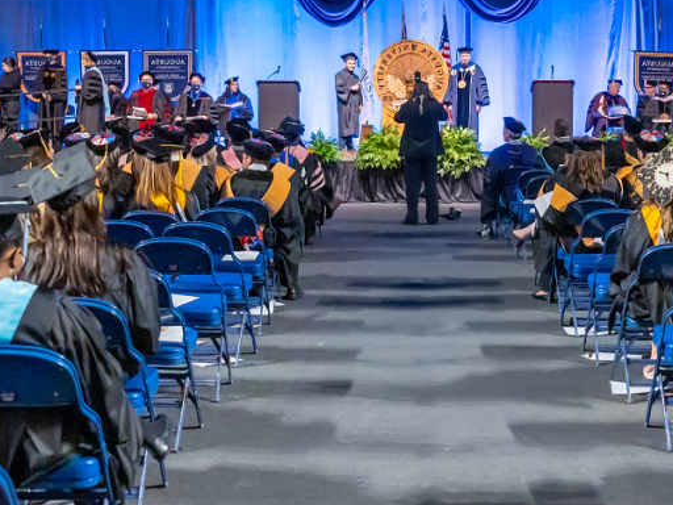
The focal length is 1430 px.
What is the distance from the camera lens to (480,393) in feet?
25.9

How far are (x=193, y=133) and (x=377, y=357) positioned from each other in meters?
3.43

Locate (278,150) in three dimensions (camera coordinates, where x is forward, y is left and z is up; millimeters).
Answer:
(12316, 500, 876)

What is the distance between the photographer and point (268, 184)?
34.8 ft

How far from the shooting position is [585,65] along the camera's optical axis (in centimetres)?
2051

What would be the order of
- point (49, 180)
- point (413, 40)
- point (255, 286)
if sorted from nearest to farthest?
point (49, 180) < point (255, 286) < point (413, 40)

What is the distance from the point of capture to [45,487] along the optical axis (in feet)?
14.9

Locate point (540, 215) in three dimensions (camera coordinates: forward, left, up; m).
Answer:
(10.24, -1.47, 0.27)

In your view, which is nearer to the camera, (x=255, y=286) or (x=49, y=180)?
(x=49, y=180)

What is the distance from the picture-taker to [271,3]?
20.7 metres

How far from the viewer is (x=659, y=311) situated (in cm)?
766

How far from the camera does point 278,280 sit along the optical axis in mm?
11436

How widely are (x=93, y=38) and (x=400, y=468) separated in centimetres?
1516

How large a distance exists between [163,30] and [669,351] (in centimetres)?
1476

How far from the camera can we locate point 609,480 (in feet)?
20.0

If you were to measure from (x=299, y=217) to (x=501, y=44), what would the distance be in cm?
1002

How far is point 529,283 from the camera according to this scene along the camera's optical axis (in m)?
12.0

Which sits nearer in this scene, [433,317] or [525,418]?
[525,418]

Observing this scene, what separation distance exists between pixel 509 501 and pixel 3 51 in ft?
53.6

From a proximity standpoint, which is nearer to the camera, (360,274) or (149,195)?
(149,195)

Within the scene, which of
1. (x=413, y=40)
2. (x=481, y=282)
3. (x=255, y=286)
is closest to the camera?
(x=255, y=286)

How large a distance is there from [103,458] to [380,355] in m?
4.68

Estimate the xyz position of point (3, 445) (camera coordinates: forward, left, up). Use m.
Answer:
(4.44, 1.02, -0.59)
